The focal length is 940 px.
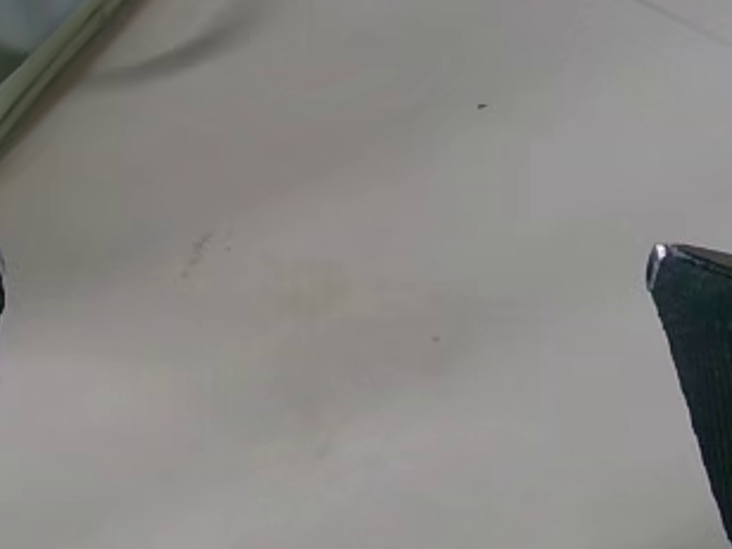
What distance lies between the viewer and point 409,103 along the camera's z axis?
0.964 feet

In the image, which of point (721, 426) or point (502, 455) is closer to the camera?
point (721, 426)

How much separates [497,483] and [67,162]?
0.532 ft

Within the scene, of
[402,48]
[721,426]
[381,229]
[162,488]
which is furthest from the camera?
[402,48]

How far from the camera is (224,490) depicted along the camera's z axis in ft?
0.686

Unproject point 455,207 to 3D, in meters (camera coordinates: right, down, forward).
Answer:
(0.024, -0.019, 0.264)

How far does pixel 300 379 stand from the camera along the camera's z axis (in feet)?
0.750

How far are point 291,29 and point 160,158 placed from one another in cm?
7.3

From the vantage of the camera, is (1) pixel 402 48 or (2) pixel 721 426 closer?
(2) pixel 721 426

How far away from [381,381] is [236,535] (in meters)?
0.050

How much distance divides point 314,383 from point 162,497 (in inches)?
1.75

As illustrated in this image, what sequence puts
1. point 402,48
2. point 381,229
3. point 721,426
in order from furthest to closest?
point 402,48
point 381,229
point 721,426

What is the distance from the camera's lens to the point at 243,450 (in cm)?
21.6

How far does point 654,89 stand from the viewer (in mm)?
291

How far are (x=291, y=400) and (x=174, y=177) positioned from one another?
8.8 centimetres

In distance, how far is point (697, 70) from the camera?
0.972ft

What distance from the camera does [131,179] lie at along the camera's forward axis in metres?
0.277

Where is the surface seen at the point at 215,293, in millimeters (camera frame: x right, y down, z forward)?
(-40, 5, 247)

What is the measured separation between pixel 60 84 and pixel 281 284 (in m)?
0.122

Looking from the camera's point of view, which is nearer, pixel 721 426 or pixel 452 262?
pixel 721 426

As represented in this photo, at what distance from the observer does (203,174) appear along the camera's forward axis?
27.7 centimetres

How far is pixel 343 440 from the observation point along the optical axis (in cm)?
21.7

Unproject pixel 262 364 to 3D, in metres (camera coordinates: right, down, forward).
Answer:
(-0.026, 0.022, 0.231)
